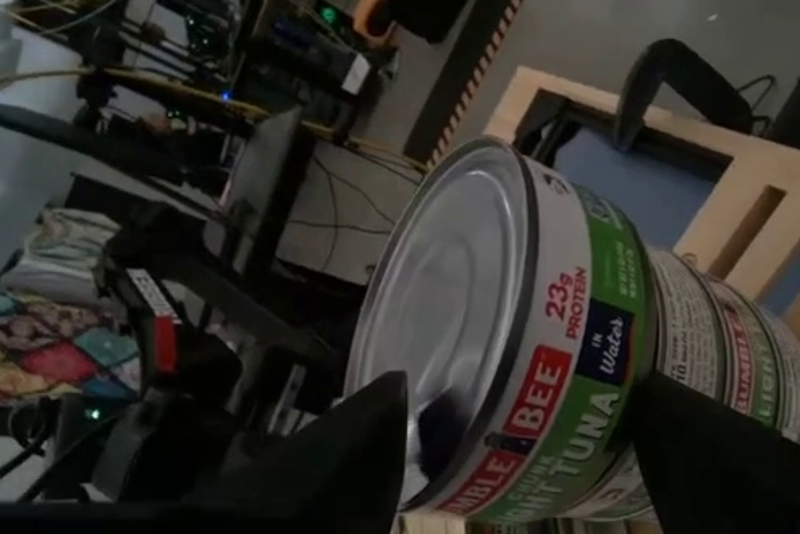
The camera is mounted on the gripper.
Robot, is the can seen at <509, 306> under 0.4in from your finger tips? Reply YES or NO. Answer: NO
